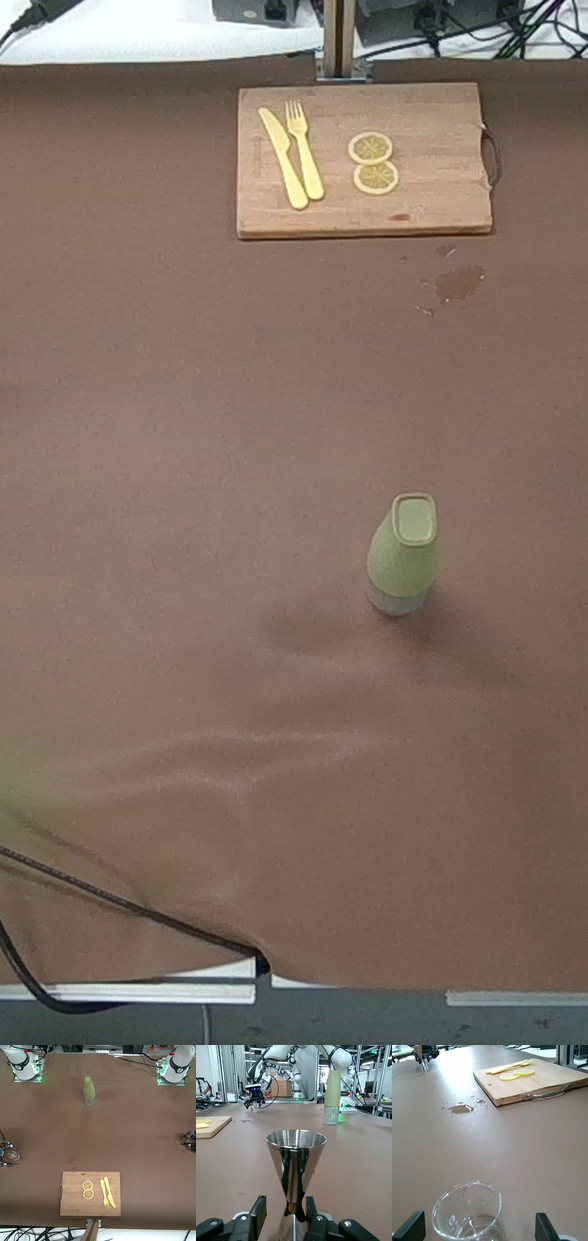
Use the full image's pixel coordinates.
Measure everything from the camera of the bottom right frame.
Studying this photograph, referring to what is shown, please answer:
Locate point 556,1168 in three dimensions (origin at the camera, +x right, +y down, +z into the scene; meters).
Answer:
(0.080, 0.031, 0.226)

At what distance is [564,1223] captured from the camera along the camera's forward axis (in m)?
0.17

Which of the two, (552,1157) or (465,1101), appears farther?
(465,1101)

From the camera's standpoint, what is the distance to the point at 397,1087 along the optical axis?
2.490 feet

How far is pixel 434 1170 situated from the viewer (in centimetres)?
26.4

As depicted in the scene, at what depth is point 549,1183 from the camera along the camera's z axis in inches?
8.18

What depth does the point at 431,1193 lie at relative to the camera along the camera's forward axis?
8.96 inches

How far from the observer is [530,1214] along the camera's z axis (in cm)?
18.0

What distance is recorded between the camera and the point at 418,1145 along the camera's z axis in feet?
1.09

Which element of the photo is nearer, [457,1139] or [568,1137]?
[568,1137]

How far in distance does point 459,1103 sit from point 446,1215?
0.34 metres

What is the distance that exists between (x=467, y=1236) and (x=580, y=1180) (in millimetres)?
133

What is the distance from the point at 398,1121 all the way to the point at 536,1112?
0.32m

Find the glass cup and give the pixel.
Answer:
(470,1225)

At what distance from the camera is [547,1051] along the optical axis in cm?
90.4

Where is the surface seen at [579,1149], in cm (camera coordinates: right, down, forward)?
(11.9, 0.9, 24.7)

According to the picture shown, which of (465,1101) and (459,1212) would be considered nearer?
(459,1212)

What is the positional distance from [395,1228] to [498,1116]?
0.838 feet
